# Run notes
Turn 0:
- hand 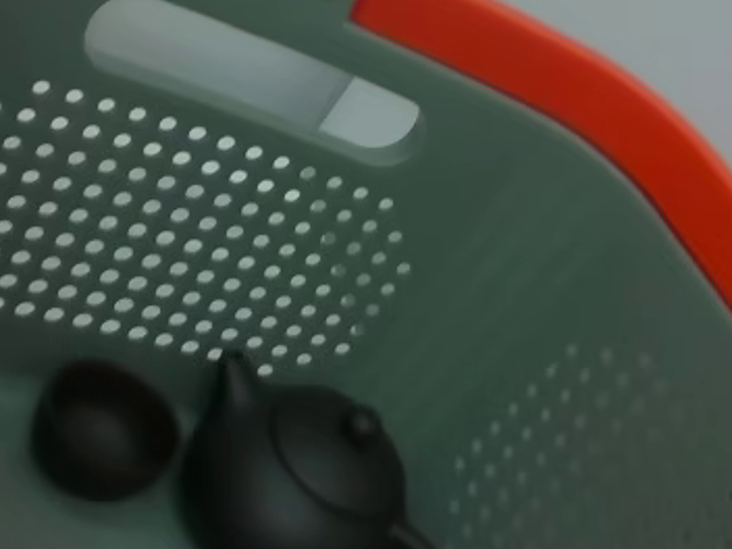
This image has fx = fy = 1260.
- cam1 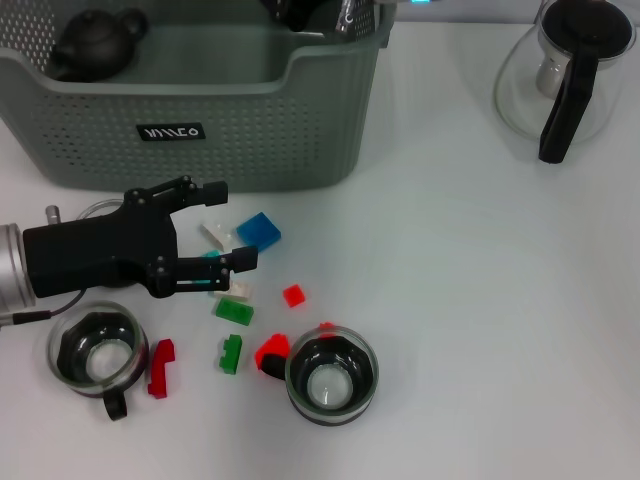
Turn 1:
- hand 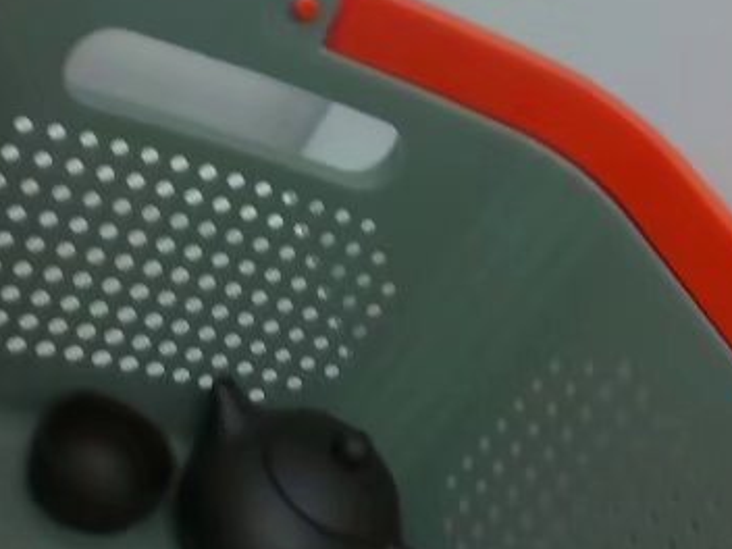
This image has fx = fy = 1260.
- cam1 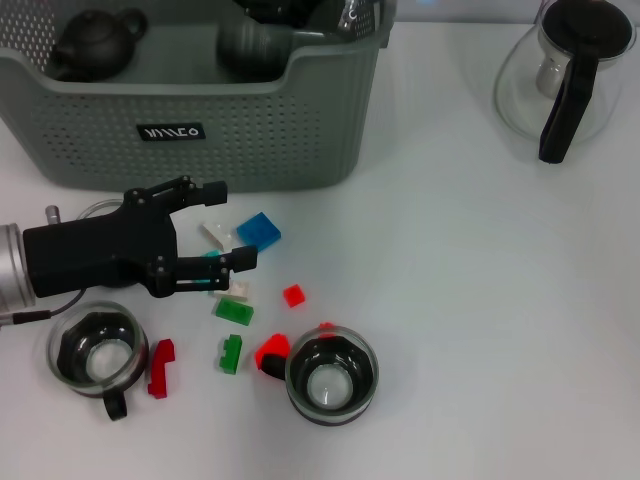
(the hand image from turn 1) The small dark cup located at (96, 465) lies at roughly 16.5 inches from the camera.
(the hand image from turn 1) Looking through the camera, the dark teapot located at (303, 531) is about 16.2 inches away.
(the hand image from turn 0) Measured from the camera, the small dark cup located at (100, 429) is 16.3 inches away.
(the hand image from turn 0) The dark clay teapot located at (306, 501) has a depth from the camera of 15.9 inches.
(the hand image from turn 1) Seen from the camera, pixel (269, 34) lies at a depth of 13.9 inches.
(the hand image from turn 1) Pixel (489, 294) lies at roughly 17.0 inches from the camera.
